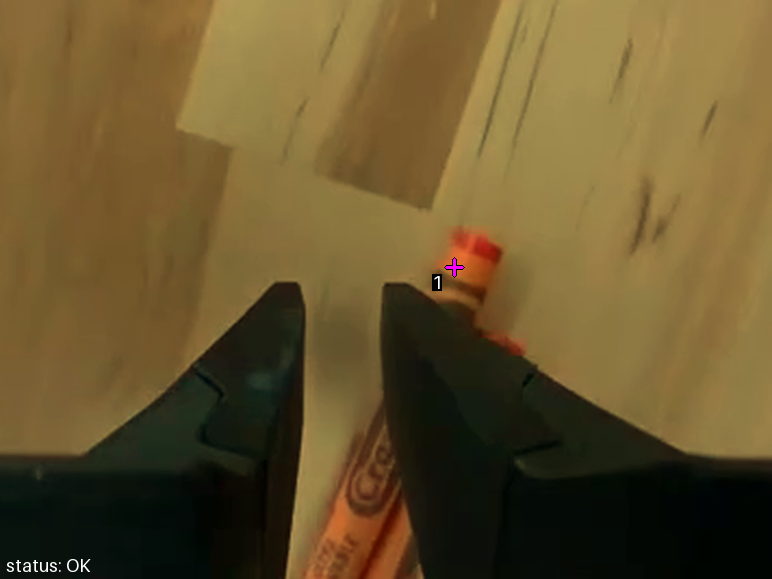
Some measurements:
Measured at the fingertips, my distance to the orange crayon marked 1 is 2.1 cm.
